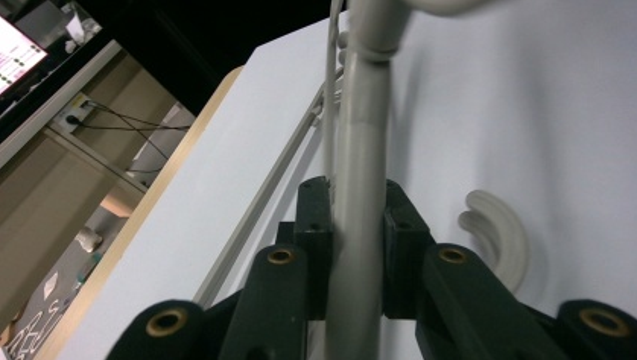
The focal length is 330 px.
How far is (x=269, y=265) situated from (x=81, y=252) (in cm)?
228.9

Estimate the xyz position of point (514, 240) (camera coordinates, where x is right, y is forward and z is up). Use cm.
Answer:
(9.7, 16.1, -3.0)

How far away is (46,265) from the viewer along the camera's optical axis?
4.169ft

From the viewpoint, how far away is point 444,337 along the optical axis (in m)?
0.07

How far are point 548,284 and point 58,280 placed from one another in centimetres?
235.8

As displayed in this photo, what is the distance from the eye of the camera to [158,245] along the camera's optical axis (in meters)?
0.35

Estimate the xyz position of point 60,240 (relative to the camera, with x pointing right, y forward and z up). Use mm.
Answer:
(-1034, 1310, -243)

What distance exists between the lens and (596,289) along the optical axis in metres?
0.14

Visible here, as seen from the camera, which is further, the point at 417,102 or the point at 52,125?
the point at 52,125

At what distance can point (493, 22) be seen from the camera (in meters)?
0.29

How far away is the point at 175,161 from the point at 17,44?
4.972 feet

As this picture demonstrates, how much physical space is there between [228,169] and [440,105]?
0.749 ft

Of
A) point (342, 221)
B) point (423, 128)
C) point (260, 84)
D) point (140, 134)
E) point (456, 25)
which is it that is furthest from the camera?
point (140, 134)

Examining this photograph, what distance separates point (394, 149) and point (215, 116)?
31.2cm

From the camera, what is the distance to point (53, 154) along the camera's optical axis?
1.29 metres

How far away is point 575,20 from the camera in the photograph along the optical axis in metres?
0.24

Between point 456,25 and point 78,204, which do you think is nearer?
point 456,25

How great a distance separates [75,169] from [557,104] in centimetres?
161.9

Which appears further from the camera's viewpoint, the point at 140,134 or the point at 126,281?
the point at 140,134

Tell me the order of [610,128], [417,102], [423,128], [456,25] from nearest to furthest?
[610,128] < [423,128] < [417,102] < [456,25]

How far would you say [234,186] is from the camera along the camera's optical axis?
342mm

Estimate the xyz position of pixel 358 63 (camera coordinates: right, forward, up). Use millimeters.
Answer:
(11, 94, 33)

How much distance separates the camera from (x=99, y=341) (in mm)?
298
